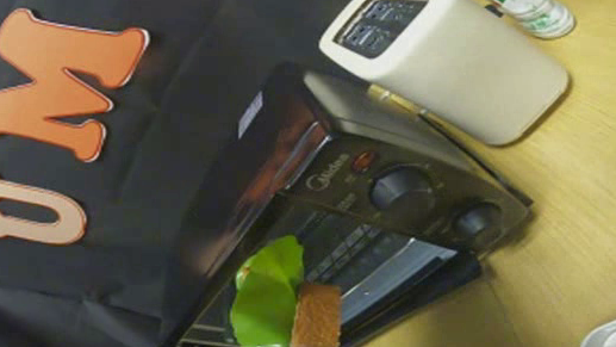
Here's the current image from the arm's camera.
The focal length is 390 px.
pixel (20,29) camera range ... 19.3 inches
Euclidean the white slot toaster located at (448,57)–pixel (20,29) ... 25.8 inches
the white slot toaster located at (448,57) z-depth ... 10.0 inches
